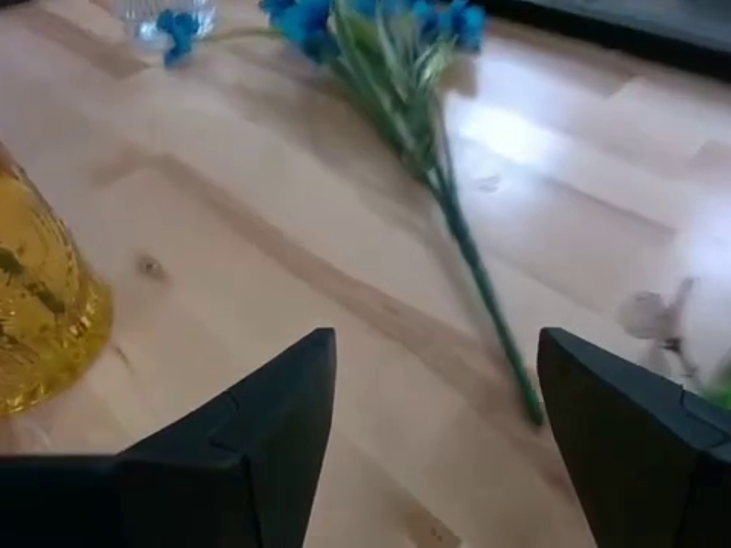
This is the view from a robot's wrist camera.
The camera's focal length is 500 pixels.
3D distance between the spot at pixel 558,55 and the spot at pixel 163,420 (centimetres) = 29.8
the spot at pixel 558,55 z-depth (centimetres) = 30.3
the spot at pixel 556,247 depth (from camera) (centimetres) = 19.8
